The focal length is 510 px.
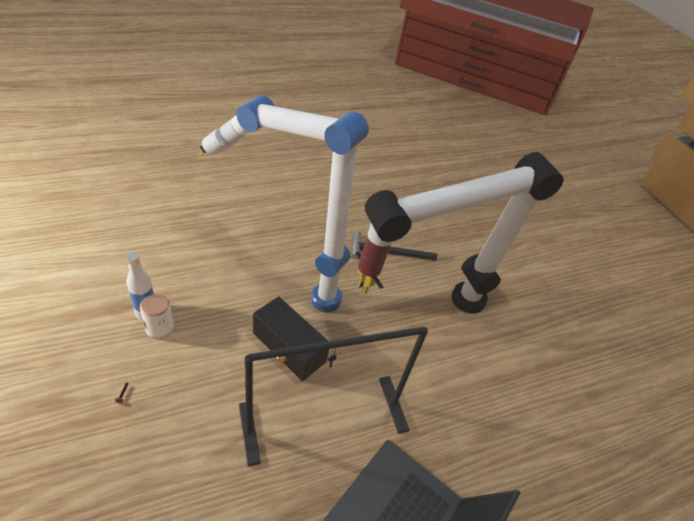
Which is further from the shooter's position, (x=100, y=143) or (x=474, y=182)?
(x=100, y=143)

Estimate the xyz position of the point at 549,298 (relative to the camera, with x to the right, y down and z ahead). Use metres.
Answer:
(0.676, 0.126, 1.701)

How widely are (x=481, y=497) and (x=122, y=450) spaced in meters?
0.83

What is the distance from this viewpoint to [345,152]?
1.13 meters

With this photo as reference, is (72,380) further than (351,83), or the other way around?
(351,83)

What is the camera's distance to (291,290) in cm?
157.5

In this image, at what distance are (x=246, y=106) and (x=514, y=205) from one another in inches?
28.93

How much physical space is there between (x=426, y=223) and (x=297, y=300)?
1.983ft

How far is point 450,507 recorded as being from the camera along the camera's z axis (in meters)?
1.18

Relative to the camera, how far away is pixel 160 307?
4.378 ft

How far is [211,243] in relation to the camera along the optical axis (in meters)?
1.66

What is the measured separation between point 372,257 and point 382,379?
1.164 feet

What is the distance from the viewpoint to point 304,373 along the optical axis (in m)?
1.34

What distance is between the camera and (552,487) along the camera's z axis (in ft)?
4.13

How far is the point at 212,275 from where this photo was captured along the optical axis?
5.161ft

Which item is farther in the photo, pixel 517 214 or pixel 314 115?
pixel 517 214

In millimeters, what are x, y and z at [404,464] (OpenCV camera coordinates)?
(140, 496, 1237)
